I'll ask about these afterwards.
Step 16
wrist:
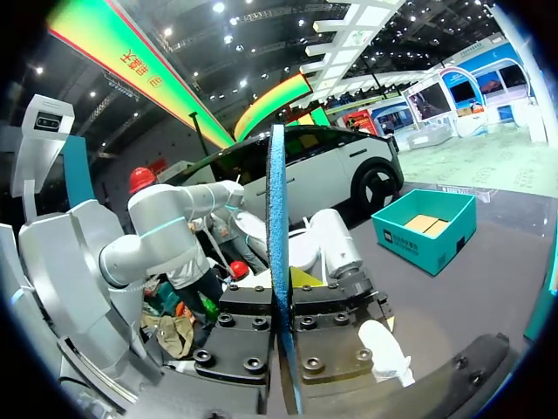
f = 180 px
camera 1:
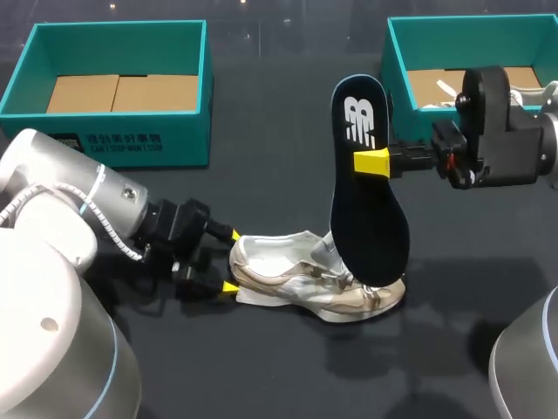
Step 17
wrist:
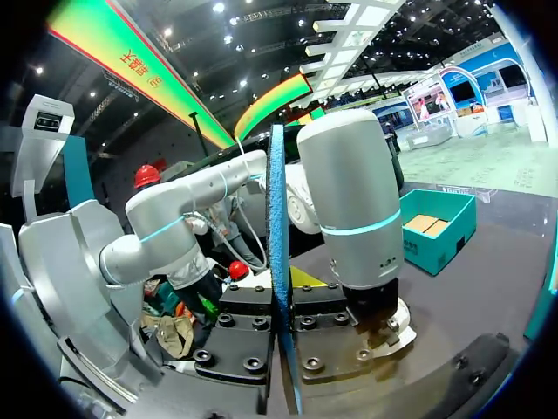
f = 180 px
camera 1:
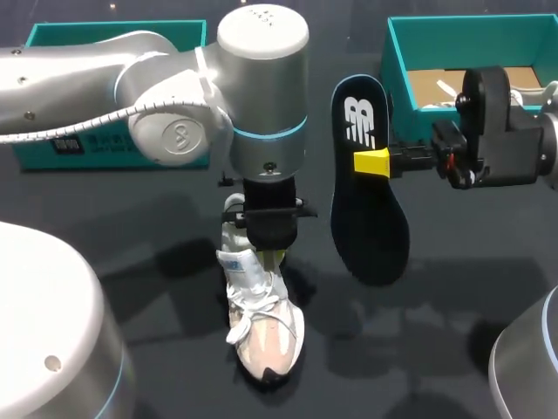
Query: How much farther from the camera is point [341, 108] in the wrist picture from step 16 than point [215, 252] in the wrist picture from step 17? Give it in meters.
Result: 4.01 metres
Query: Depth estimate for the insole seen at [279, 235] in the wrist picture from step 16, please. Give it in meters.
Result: 0.09 metres
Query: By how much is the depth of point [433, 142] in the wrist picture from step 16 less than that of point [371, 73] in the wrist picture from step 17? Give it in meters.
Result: 1.47 metres
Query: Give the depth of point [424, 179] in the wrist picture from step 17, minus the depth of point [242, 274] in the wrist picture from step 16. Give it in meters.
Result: 1.14 metres
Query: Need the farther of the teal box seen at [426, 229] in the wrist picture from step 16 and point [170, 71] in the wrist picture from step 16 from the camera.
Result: point [170, 71] in the wrist picture from step 16
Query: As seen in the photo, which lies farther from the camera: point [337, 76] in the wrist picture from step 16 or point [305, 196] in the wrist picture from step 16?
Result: point [337, 76] in the wrist picture from step 16
